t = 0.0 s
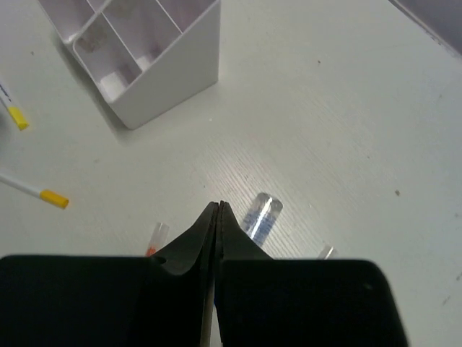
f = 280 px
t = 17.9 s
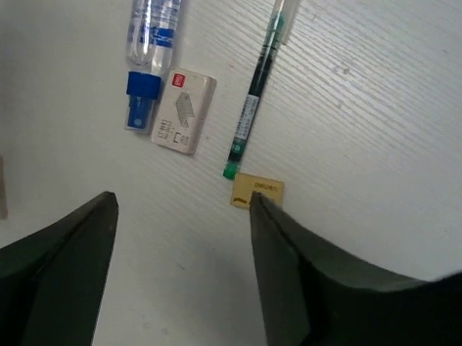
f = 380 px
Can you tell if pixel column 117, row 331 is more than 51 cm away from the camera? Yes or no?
no
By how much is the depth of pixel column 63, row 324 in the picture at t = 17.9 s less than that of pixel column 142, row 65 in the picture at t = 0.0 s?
30.0 cm
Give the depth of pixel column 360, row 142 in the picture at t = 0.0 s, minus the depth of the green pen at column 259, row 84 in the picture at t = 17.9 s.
11.0 cm
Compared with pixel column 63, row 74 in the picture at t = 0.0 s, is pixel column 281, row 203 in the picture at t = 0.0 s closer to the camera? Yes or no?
yes
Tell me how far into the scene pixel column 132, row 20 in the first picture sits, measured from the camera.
33.6 cm
